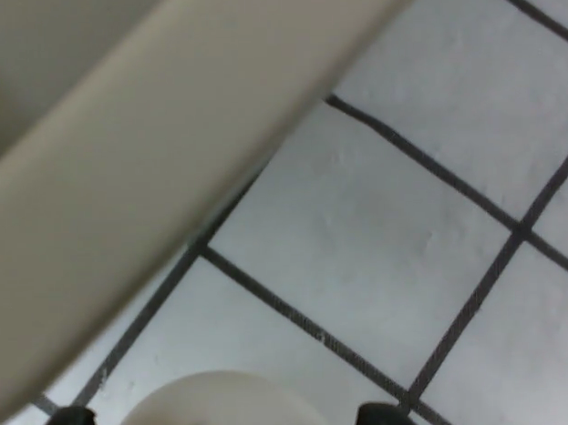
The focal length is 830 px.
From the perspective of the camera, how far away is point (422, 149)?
16.3 centimetres

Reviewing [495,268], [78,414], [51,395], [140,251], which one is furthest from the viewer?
[495,268]

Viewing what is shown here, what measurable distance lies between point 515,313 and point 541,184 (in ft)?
0.085

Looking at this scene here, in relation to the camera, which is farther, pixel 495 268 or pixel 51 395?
pixel 495 268

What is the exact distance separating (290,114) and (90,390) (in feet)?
0.302

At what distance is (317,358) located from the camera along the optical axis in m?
0.151

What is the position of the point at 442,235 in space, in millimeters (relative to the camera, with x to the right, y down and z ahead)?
(30, 4, 160)

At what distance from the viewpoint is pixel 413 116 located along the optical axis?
16.4cm

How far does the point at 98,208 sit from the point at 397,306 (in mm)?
103

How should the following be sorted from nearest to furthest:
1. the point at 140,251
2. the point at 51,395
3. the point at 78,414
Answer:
1. the point at 140,251
2. the point at 78,414
3. the point at 51,395

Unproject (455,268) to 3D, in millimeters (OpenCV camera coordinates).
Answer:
(32, 11, 159)

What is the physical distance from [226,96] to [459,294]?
10.5 cm

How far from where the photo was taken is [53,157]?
0.198 feet

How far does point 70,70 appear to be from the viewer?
15.5cm

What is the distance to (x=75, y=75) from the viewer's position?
15.5cm

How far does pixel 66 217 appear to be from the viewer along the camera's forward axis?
59mm

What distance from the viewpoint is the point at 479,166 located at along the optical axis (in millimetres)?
164

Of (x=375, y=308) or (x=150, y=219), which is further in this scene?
(x=375, y=308)

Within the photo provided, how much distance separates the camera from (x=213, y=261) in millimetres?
150

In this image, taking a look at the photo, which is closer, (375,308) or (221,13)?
(221,13)

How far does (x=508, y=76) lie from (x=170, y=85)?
120mm

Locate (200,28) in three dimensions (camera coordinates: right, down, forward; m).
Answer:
(-0.007, -0.014, 0.064)
